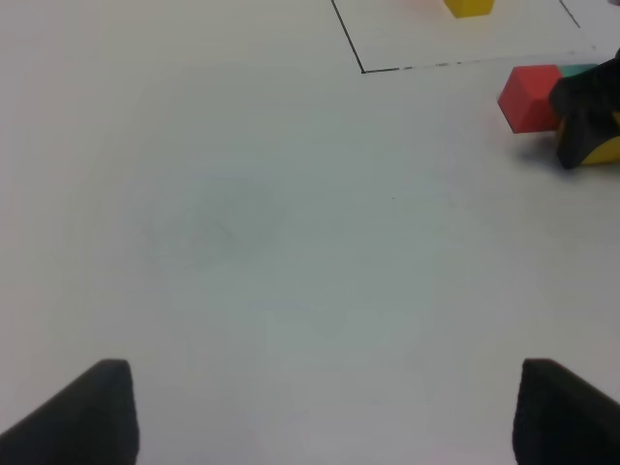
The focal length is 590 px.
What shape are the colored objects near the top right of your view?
They look like rectangular blocks.
Give me the range from the camera to pixel column 91, row 257. A rough figure will do. Don't use digits.
thirty-nine centimetres
Depth reading at the yellow block at pixel column 606, row 150? A rough figure will do. Don't use digits.
forty-five centimetres
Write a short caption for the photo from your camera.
A robot gripper's view of a pale table with colorful blocks near the upper right corner.
So which is further, pixel column 334, row 251 or pixel column 467, row 434?
pixel column 334, row 251
depth of the red block at pixel column 527, row 96
A rough figure will do. Don't use digits.
forty-six centimetres
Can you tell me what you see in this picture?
I see a mostly empty pale tabletop with a few colored blocks and part of a dark object at the upper right, some thin black lines at the top, and two dark gripper fingers at the bottom corners.
